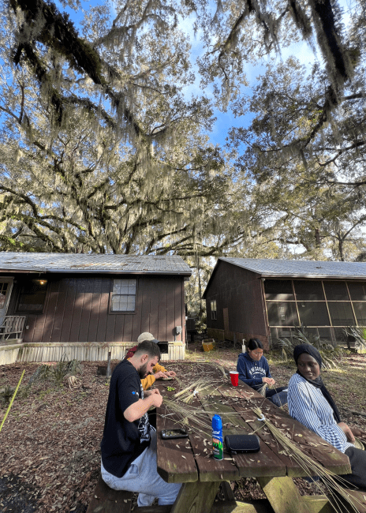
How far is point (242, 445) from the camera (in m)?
1.578
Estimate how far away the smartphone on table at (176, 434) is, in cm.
179.2
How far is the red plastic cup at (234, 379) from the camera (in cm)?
309.8
